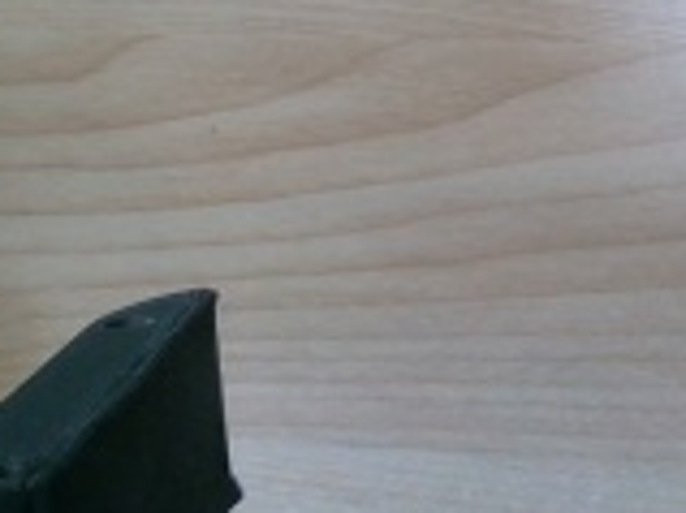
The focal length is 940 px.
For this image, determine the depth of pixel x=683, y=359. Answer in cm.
approximately 13.5 cm
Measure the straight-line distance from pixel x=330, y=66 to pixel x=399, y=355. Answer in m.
approximately 0.069 m
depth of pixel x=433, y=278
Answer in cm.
approximately 15.4 cm
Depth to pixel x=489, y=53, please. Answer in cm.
approximately 18.2 cm
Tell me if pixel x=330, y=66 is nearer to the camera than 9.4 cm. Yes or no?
no
